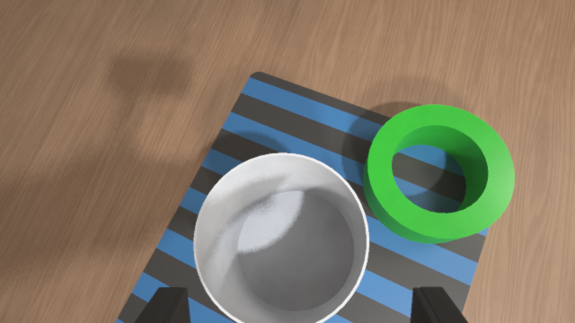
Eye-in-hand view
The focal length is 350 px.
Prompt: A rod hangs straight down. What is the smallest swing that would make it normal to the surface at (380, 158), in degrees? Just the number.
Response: 0

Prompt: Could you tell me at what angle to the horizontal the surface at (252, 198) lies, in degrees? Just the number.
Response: 90

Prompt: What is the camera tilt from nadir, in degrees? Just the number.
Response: 19

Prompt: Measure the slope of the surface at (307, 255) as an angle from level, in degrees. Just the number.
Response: 0

